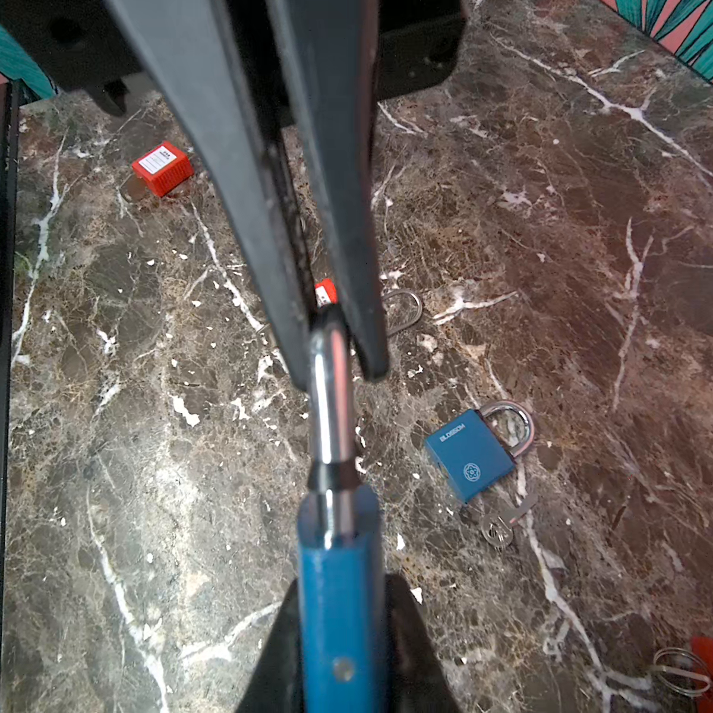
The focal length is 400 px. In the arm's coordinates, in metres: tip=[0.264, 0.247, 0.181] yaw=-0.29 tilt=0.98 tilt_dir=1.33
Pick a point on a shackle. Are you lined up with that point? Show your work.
Shackle: pixel (333, 401)
Where the gripper would land if lowered vertically: (358, 603)
Error right in the picture ≈ 0.003 m
Error up in the picture ≈ 0.024 m
Picture right, in the arm's axes = (cos(yaw), sin(yaw)) = (cos(-0.29), sin(-0.29)) = (0.958, -0.286)
Picture up, in the arm's axes = (-sin(yaw), cos(yaw)) = (0.286, 0.958)
Move = error right · picture right + error up · picture up = 0.003 · (0.958, -0.286) + 0.024 · (0.286, 0.958) = (0.010, 0.022) m
Goal = tip + move = (0.264, 0.247) + (0.010, 0.022) = (0.274, 0.269) m
Distance to move = √(0.010² + 0.022²) = 0.024 m
Lined up (within 0.02 m)? 0.024 ≥ 0.02, so no
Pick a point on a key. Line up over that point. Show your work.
Key: pixel (499, 527)
Where the gripper would land if lowered vertically: (358, 603)
Error right in the picture ≈ 0.089 m
Error up in the picture ≈ 0.038 m
Picture right, in the arm's axes = (cos(yaw), sin(yaw)) = (cos(-0.29), sin(-0.29)) = (0.958, -0.286)
Picture up, in the arm's axes = (-sin(yaw), cos(yaw)) = (0.286, 0.958)
Move = error right · picture right + error up · picture up = 0.089 · (0.958, -0.286) + 0.038 · (0.286, 0.958) = (0.096, 0.011) m
Goal = tip + move = (0.264, 0.247) + (0.096, 0.011) = (0.360, 0.258) m
Distance to move = √(0.096² + 0.011²) = 0.097 m
Lined up already (within 0.02 m)? 0.097 ≥ 0.02, so no
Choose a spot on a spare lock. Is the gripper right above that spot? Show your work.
Spare lock: pixel (467, 459)
Where the gripper would land if lowered vertically: (358, 603)
Error right in the picture ≈ 0.073 m
Error up in the picture ≈ 0.075 m
Picture right, in the arm's axes = (cos(yaw), sin(yaw)) = (cos(-0.29), sin(-0.29)) = (0.958, -0.286)
Picture up, in the arm's axes = (-sin(yaw), cos(yaw)) = (0.286, 0.958)
Move = error right · picture right + error up · picture up = 0.073 · (0.958, -0.286) + 0.075 · (0.286, 0.958) = (0.091, 0.051) m
Goal = tip + move = (0.264, 0.247) + (0.091, 0.051) = (0.355, 0.298) m
Distance to move = √(0.091² + 0.051²) = 0.104 m
Lined up (within 0.02 m)? 0.104 ≥ 0.02, so no
